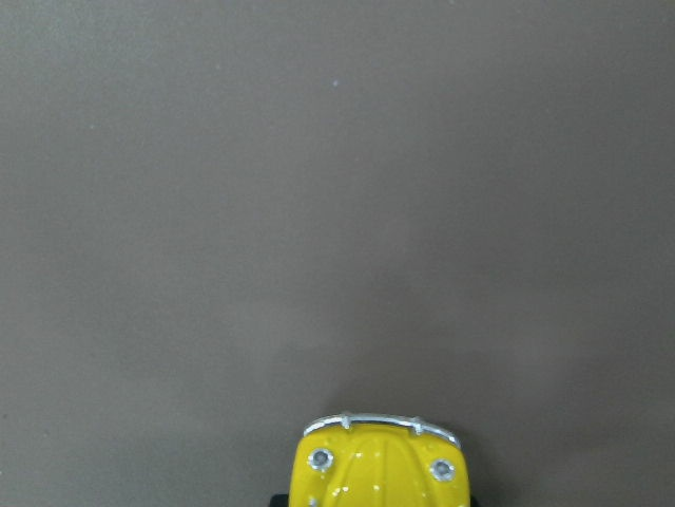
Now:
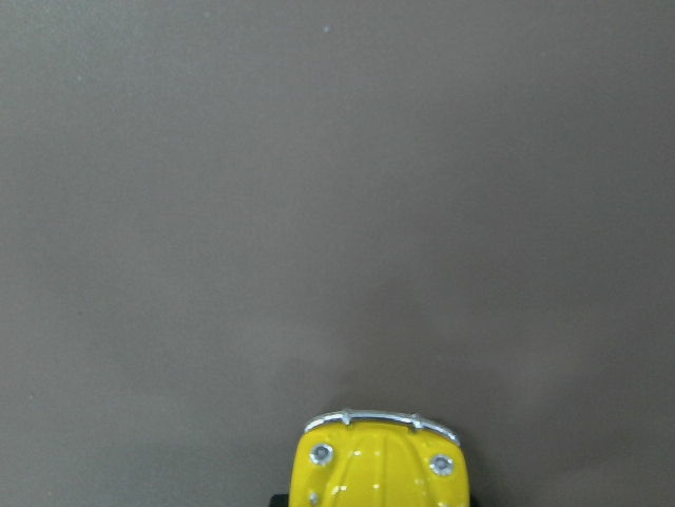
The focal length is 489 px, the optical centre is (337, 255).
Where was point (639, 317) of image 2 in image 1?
[641, 363]
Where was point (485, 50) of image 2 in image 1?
[491, 103]
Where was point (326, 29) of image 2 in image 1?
[335, 81]
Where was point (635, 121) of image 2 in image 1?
[638, 174]
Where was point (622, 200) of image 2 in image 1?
[625, 249]
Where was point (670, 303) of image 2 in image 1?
[671, 349]
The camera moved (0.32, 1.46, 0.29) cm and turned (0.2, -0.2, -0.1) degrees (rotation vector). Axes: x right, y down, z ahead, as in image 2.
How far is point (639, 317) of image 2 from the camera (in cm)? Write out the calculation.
In image 1: (641, 363)
Lens distortion: small
Corrected for the turn = (641, 363) rotated by (-0.2, 0.2, 0.1) degrees = (643, 366)
Disparity in y = 366 − 317 = 49 px
Pixels from centre = 366 − 255 = 111 px
Depth = (focal length × move down − pixels from centre × move ahead) / disparity = (489 × 1.46 − 111 × 0.29) / 49 = (713.94 − 32.19) / 49 = 681.75 / 49 = 13.9 cm
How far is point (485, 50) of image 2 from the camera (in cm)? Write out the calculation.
In image 1: (491, 103)
Lens distortion: small
Corrected for the turn = (491, 103) rotated by (-0.2, 0.2, 0.1) degrees = (493, 105)
Disparity in y = 105 − 50 = 55 px
Pixels from centre = 105 − 255 = -150 px
Depth = (focal length × move down − pixels from centre × move ahead) / disparity = (489 × 1.46 − (-150) × 0.29) / 55 = (713.94 − (-43.5)) / 55 = 757.44 / 55 = 13.8 cm
